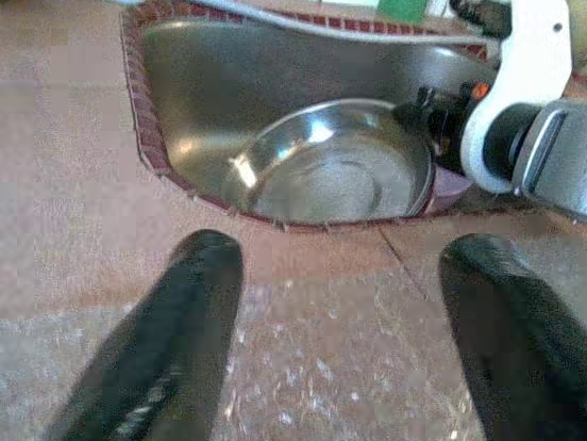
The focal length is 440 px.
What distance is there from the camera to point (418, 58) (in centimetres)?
51.3

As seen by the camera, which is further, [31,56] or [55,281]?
[31,56]

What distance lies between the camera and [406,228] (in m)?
0.203

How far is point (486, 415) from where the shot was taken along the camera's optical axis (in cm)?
7.5

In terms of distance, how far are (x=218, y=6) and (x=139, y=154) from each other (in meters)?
0.276

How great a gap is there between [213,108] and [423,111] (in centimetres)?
25.4

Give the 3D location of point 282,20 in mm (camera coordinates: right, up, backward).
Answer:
(-11, 206, -444)

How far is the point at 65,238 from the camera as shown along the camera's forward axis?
0.161 m

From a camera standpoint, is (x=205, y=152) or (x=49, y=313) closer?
(x=49, y=313)

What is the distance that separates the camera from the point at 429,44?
1.660ft

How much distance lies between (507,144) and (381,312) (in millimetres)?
142

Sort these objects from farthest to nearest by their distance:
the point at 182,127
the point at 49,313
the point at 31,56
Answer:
1. the point at 182,127
2. the point at 31,56
3. the point at 49,313

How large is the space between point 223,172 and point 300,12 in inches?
7.80

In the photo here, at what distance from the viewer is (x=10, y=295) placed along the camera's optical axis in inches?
5.46

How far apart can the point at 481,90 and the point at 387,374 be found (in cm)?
19.8

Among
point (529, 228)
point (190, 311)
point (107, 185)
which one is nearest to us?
point (190, 311)

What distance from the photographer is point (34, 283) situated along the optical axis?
144 millimetres

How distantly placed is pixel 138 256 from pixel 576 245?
213mm

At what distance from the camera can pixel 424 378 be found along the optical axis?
13.9cm

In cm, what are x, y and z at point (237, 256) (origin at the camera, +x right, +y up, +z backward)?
(-1.3, -0.9, -10.1)

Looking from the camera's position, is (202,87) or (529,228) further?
(202,87)

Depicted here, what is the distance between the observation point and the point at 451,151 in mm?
276

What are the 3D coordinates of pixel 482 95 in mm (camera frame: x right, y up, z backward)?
(116, 76, -257)
